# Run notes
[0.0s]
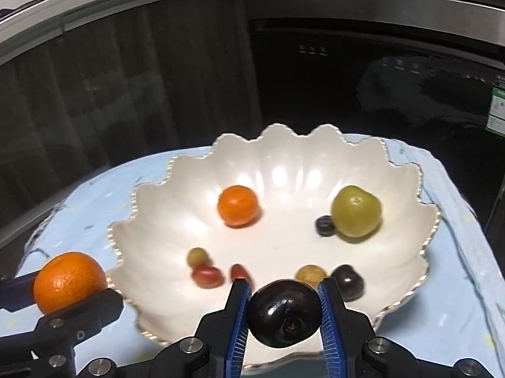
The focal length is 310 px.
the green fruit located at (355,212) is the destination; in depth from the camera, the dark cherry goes farther
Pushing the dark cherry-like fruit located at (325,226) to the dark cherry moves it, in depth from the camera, closer
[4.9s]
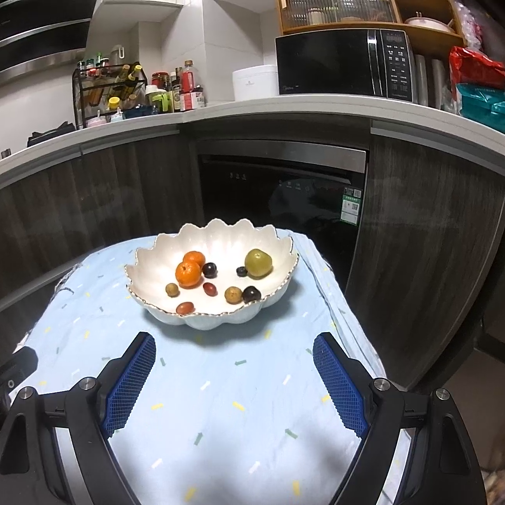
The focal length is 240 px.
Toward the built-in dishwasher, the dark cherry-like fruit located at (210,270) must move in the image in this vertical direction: up.
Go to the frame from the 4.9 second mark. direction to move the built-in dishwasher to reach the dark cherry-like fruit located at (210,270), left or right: left
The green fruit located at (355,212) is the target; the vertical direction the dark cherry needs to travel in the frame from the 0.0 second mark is up.
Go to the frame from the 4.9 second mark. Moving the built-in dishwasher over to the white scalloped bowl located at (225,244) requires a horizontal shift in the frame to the left.
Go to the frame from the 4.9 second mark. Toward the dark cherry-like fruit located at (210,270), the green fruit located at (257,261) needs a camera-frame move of 8.2 cm to the left, 1.5 cm down and 2.7 cm forward.
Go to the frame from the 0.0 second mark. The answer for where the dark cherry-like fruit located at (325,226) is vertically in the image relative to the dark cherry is up.
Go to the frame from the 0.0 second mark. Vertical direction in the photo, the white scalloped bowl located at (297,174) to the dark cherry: down.
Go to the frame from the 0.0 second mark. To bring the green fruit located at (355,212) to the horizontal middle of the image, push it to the left.
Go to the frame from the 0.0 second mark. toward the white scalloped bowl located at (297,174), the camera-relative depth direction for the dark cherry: farther
